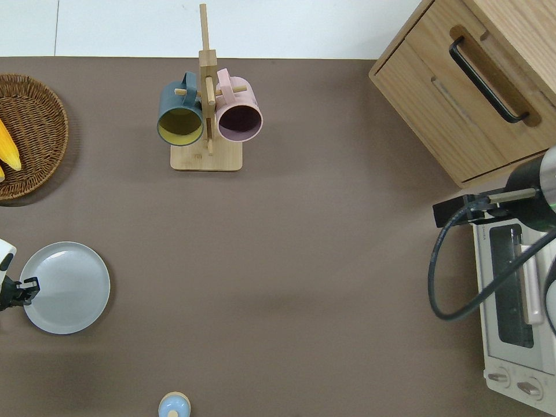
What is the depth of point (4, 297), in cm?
67.7
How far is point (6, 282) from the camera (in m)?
0.684
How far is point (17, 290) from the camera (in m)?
0.716
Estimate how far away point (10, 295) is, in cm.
69.4
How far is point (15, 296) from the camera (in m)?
0.731
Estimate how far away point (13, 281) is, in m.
0.711
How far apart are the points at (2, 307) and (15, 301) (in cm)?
4.8
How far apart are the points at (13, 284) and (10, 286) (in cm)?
1.2
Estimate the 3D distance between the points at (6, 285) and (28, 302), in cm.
14.4
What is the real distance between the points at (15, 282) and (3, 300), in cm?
4.9
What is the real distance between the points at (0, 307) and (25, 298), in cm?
10.5
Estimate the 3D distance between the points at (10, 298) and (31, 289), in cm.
5.7
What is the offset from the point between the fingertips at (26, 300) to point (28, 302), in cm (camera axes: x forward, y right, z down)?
-1.5, 0.9, 0.0
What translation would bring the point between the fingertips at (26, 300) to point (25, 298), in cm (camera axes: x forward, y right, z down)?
-4.0, 1.7, -1.3
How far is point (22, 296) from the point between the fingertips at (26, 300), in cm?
5.3
